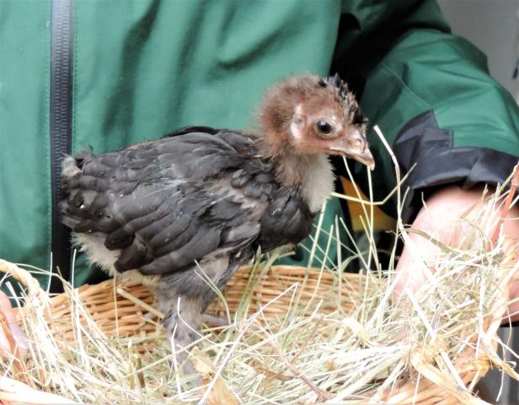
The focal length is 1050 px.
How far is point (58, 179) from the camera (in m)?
0.82
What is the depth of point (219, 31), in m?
0.85
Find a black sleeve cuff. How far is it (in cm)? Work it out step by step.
Location: (443, 162)
Endpoints: (396, 156), (512, 169)
Size in pixels = √((512 - 396)² + (169 - 156)²) = 117 px
True size ≈ 8.8 cm
Depth = focal length × true size / size in pixels = 1050 × 8.8 / 117 = 79.0 cm
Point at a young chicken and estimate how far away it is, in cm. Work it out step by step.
Location: (212, 194)
Endpoints: (91, 257), (361, 118)
Size in pixels = √((361 - 91)² + (257 - 118)²) = 304 px
True size ≈ 21.7 cm
Depth = focal length × true size / size in pixels = 1050 × 21.7 / 304 = 75.0 cm
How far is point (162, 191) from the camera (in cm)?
73.7
